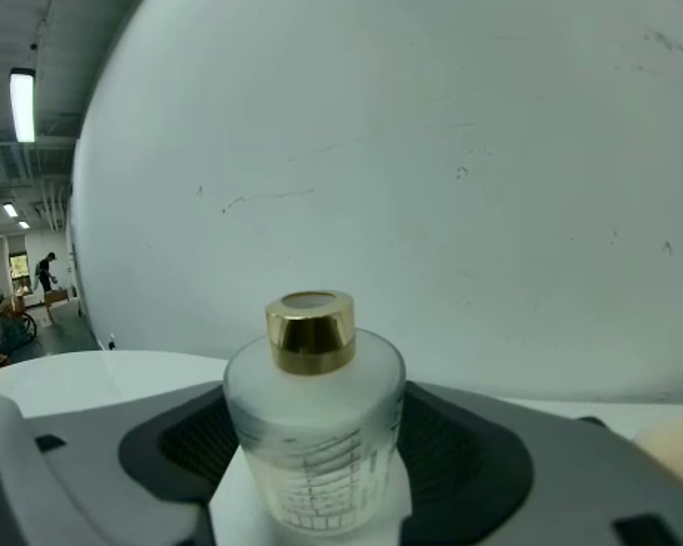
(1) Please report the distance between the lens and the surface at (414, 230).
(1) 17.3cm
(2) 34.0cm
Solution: 1
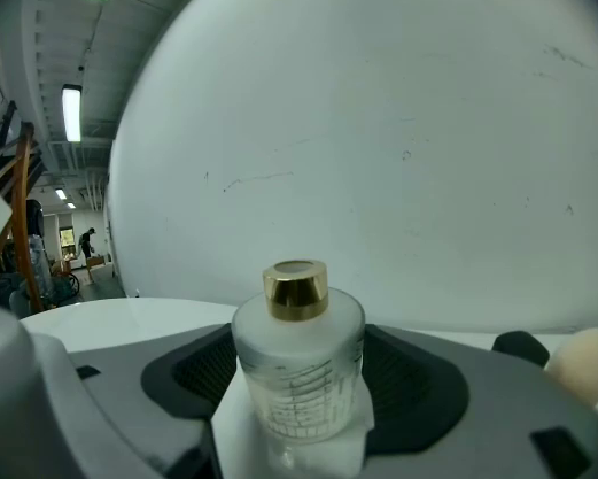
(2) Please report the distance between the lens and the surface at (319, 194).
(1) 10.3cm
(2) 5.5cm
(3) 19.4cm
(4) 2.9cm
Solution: 3
